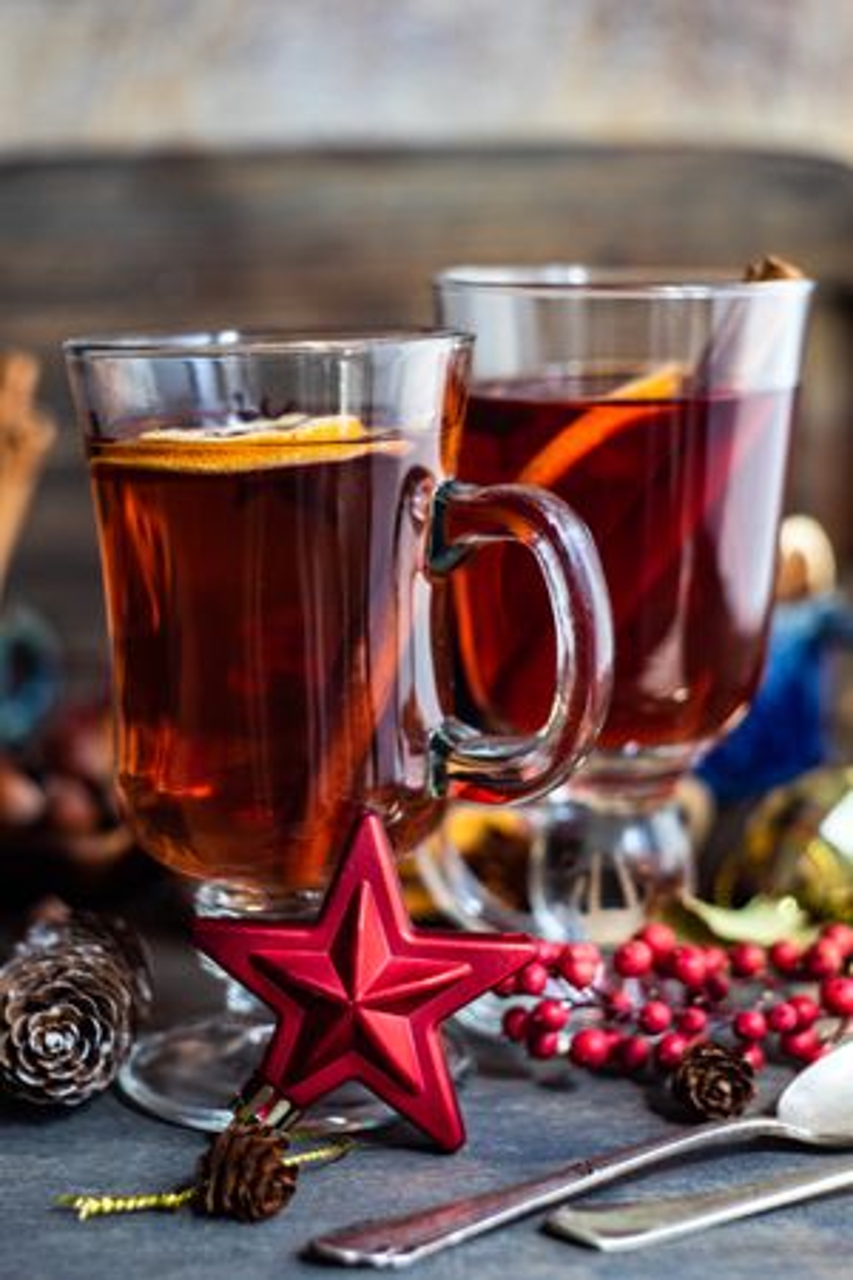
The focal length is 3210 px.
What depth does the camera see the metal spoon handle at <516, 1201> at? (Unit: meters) I'd say 0.552 meters.
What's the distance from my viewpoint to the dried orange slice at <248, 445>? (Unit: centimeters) 58.0 centimeters, roughly.
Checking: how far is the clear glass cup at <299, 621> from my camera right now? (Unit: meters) Its depth is about 0.589 meters.
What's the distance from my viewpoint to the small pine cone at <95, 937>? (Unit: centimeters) Its depth is about 63.1 centimeters.
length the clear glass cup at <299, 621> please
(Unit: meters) 0.146 meters, roughly.
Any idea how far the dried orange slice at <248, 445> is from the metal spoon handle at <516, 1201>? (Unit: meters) Just about 0.143 meters.
